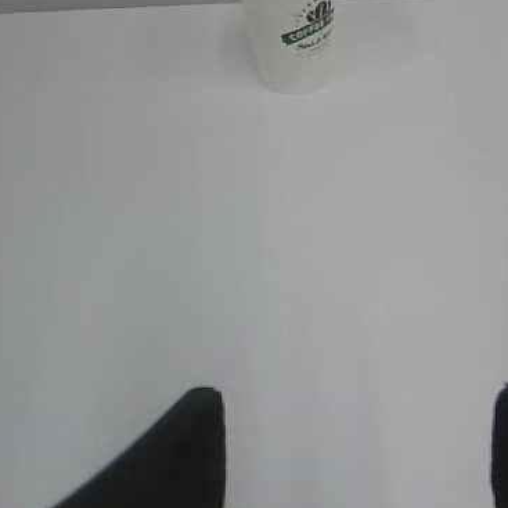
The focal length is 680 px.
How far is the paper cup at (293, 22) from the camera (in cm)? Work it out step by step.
Physical size ~ 6.7 cm
Edge pixels: (245, 22), (335, 22)
Size in the image = 335 - 245 = 90 px
Depth = focal length * physical size / size in the image = 680 * 6.7 / 90 = 50.6 cm
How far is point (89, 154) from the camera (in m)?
0.508
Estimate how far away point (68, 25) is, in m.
0.616
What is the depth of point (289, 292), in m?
0.427
